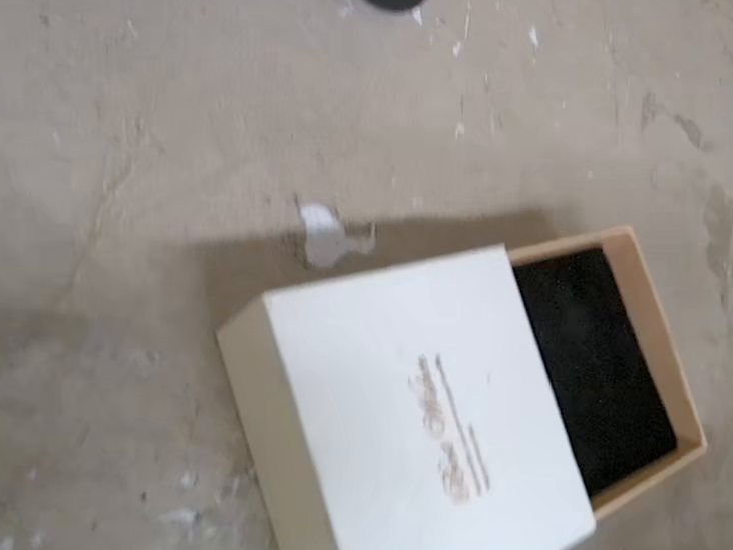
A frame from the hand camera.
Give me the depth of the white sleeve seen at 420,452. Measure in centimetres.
Close to 18.0 centimetres.
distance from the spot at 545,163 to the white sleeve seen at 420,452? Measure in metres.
Around 0.171 metres, point to point.
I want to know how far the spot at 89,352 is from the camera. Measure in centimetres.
Its depth is about 17.9 centimetres.
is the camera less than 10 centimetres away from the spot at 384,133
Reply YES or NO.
NO.
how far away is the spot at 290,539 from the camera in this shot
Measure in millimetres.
About 179 millimetres from the camera.
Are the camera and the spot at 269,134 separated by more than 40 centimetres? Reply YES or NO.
NO.
